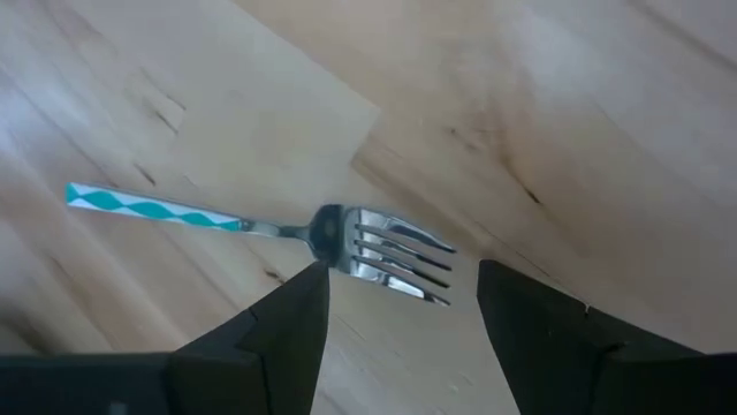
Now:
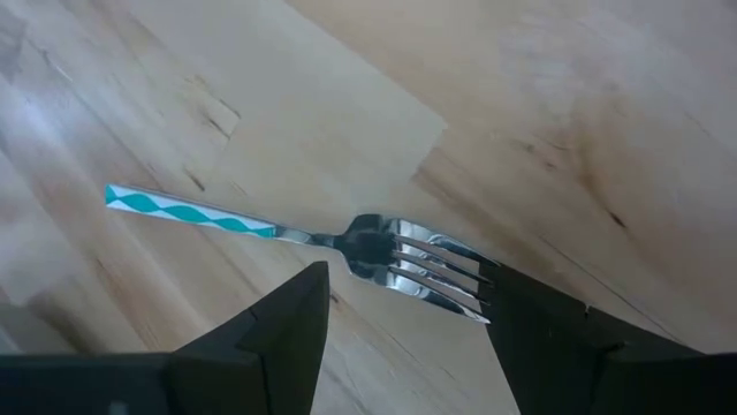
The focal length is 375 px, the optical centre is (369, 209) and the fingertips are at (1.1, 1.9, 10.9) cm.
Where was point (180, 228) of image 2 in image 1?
[139, 225]
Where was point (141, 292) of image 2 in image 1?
[102, 292]
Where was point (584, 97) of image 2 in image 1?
[500, 82]
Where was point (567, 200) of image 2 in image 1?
[488, 179]
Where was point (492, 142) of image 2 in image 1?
[420, 127]
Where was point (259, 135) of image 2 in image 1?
[207, 128]
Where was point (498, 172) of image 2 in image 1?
[426, 155]
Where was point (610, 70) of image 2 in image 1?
[524, 59]
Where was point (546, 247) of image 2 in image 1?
[473, 224]
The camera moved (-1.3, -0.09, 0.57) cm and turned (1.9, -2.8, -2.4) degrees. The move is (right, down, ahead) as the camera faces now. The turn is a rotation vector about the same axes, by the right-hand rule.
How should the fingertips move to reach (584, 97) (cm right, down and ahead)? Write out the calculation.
Same point in image 1: (500, 82)
Lens distortion: small
Corrected for the turn = (500, 82) rotated by (-1.9, 2.8, 2.4) degrees = (524, 99)
Parallax in x = 524 − 584 = -60 px
Pixels from centre = 524 − 369 = 155 px
Depth = (focal length × move right − pixels from centre × move ahead) / parallax = (375 × (-1.3) − 155 × 0.57) / (-60) = (-487.5 − 88.35) / (-60) = -575.85 / (-60) = 9.6 cm
Right of the camera = (x − centre x) × depth / focal length = (584 − 369) × 9.6 / 375 = 5.5 cm
Down from the camera = (y − centre y) × depth / focal length = (97 − 209) × 9.6 / 375 = -2.9 cm
Offset = (right, down, depth) − fingertips = (5.5, -2.9, 9.6) − (1.1, 1.9, 10.9) = (4.4, -4.8, -1.3) cm
Between the fingers? no
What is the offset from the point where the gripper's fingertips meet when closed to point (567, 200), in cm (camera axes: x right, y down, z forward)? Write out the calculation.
Same point in image 1: (488, 179)
Lens distortion: small
Corrected for the turn = (488, 179) rotated by (-1.9, 2.8, 2.4) degrees = (509, 197)
Parallax in x = 509 − 567 = -58 px
Pixels from centre = 509 − 369 = 140 px
Depth = (focal length × move right − pixels from centre × move ahead) / parallax = (375 × (-1.3) − 140 × 0.57) / (-58) = (-487.5 − 79.8) / (-58) = -567.3 / (-58) = 9.8 cm
Right of the camera = (x − centre x) × depth / focal length = (567 − 369) × 9.8 / 375 = 5.2 cm
Down from the camera = (y − centre y) × depth / focal length = (200 − 209) × 9.8 / 375 = -0.2 cm
Offset = (right, down, depth) − fingertips = (5.2, -0.2, 9.8) − (1.1, 1.9, 10.9) = (4.1, -2.1, -1.1) cm
Between the fingers? no
